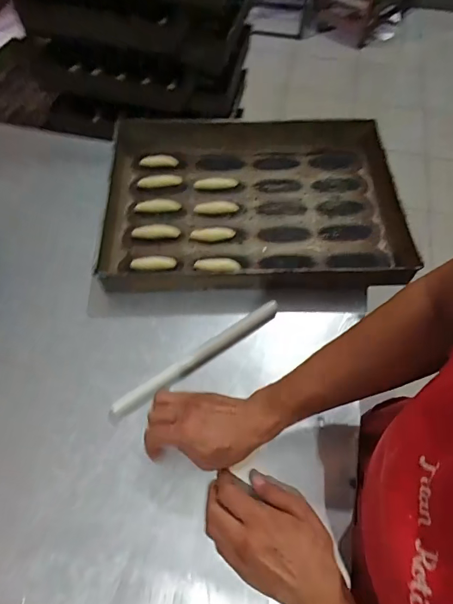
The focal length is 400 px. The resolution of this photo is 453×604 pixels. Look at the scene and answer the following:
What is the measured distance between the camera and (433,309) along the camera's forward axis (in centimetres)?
41.1

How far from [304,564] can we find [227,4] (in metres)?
1.103

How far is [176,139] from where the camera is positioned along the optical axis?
774 millimetres

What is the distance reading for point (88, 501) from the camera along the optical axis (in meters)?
0.494

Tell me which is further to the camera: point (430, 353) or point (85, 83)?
point (85, 83)

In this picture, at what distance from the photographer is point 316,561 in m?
0.395

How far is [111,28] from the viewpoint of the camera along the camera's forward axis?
35.72 inches

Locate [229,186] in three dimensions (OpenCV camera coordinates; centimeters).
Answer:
(0.6, -21.7, 76.2)

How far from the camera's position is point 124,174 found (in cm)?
74.6

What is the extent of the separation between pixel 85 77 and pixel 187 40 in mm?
310

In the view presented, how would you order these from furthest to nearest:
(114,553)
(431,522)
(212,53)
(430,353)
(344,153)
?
1. (212,53)
2. (344,153)
3. (114,553)
4. (430,353)
5. (431,522)

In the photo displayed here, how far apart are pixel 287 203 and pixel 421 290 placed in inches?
15.31

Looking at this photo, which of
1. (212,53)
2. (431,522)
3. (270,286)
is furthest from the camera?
(212,53)

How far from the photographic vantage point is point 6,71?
133.4cm

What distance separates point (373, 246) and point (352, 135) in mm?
251

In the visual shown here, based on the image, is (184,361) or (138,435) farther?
(184,361)

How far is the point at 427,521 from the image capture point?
0.925 ft

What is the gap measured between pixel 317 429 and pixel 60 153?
2.259 feet

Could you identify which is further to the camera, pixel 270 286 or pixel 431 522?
pixel 270 286

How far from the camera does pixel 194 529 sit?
48.8 cm

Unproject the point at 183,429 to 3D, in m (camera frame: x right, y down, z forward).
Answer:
(-0.049, 0.146, 0.466)

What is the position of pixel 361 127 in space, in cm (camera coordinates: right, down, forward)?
(27.0, -35.0, 80.9)

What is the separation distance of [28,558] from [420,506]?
437 millimetres
